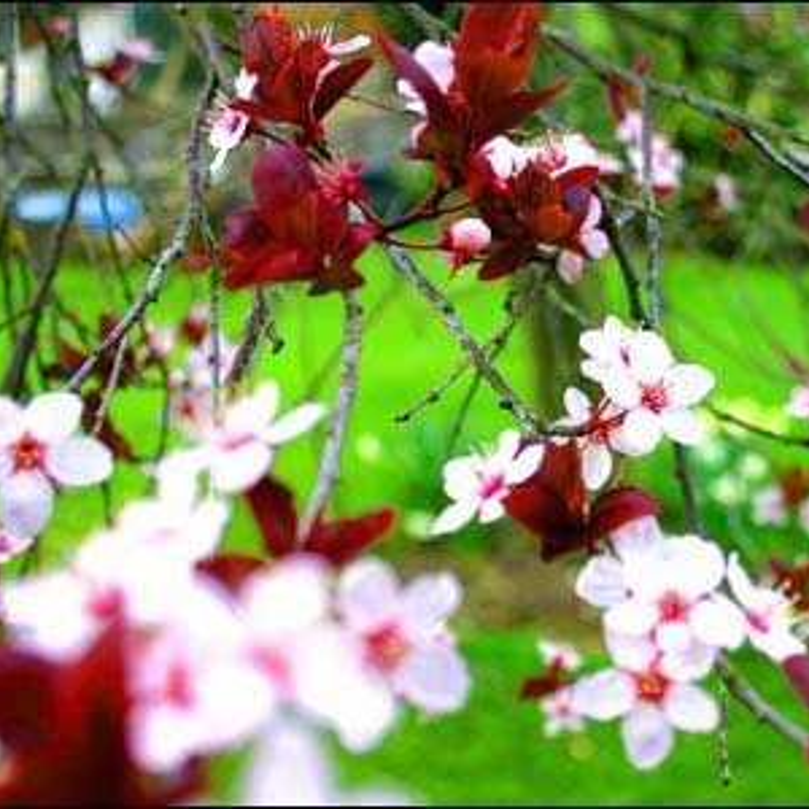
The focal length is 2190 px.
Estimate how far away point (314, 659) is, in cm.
25.1
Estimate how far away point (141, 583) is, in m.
0.262
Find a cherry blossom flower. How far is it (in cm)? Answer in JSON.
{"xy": [244, 440], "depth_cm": 31.5}
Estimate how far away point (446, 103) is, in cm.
34.8
